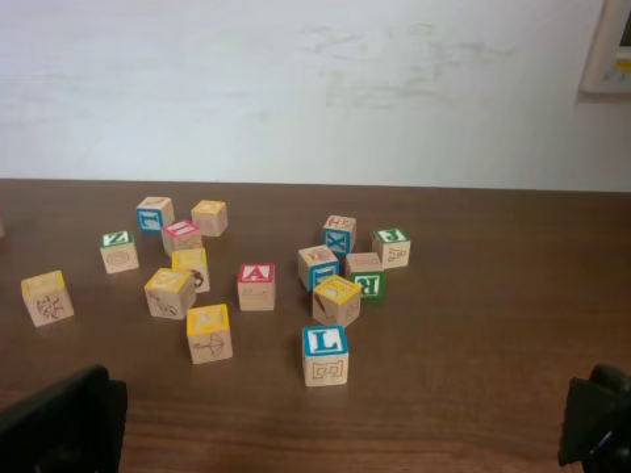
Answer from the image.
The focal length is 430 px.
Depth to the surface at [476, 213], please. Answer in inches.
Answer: 21.9
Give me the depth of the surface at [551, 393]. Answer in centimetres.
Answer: 30.2
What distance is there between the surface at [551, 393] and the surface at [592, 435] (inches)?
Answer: 10.2
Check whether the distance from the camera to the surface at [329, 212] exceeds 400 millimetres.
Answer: yes
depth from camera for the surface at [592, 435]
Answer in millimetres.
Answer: 82
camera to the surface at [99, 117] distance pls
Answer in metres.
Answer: 0.600
